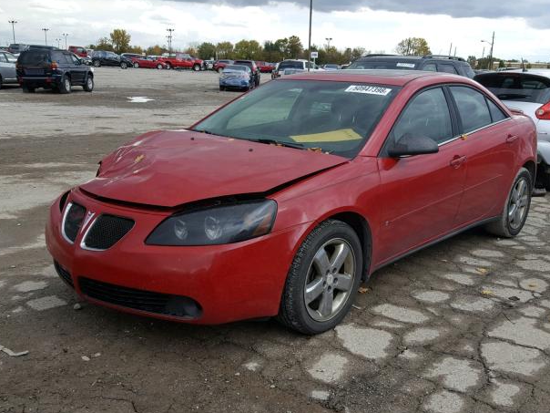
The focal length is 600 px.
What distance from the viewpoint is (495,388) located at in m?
3.10

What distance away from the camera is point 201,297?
3061 mm

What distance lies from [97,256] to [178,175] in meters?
0.63

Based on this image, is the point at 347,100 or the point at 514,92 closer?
the point at 347,100

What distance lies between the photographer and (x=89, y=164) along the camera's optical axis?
8.97 m

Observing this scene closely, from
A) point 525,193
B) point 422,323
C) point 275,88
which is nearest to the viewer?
point 422,323

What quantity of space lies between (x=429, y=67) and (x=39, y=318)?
992 cm

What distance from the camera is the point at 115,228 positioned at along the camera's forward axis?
319 cm

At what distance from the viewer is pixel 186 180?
10.9 feet

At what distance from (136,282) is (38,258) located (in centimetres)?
212

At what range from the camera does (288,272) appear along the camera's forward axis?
10.8ft

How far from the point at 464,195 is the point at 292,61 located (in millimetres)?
28278

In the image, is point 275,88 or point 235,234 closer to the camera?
point 235,234

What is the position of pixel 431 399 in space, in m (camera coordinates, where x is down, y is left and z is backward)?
(0.96, -0.78, -2.98)

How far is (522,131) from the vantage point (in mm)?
5672

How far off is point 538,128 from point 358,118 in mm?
4852

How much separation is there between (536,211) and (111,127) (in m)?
9.83

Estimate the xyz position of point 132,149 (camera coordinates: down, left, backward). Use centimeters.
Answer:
(-38, 97, -408)

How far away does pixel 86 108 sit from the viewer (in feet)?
60.2

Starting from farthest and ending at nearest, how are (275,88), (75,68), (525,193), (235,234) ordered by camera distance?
(75,68) > (525,193) > (275,88) > (235,234)

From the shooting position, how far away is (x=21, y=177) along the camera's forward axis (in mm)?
7925

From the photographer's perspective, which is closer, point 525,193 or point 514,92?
point 525,193

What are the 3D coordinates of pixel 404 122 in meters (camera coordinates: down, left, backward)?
(-0.59, -0.92, -4.22)
